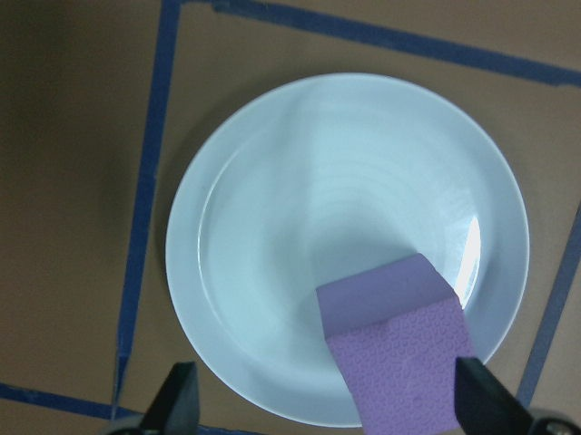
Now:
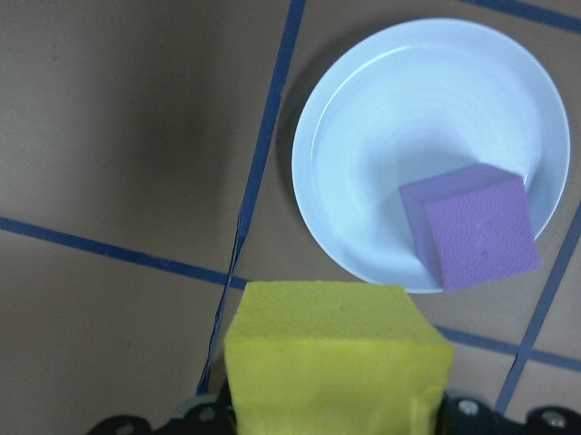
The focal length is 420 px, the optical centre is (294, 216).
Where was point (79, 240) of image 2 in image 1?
out of view
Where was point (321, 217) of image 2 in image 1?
[219, 331]
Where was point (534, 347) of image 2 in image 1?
out of view
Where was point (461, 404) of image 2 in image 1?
on the gripper
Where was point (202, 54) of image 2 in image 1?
[48, 135]
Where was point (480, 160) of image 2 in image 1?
[417, 249]
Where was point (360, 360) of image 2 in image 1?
out of view
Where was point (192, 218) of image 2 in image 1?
[58, 339]
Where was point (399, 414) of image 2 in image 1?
out of view
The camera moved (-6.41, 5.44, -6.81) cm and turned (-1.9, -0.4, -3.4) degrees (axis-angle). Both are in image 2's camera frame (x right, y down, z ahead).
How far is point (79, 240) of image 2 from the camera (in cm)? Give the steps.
Match in image 1: out of view, so can't triangulate
Depth ≈ 32.6 cm
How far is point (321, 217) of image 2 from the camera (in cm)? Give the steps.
Match in image 1: (219, 331)
Lens distortion: small
Corrected for the turn = (219, 331) rotated by (1.9, 0.4, 3.4) degrees = (216, 312)
Parallax in x = 216 - 321 = -105 px
Pixels from centre = 216 - 294 = -78 px
Depth = (focal length * move right - pixels from centre * move ahead) / parallax = (420 * (-6.41) - (-78) * (-6.81)) / (-105) = (-2692.2 - 531.18) / (-105) = -3223.38 / (-105) = 30.7 cm
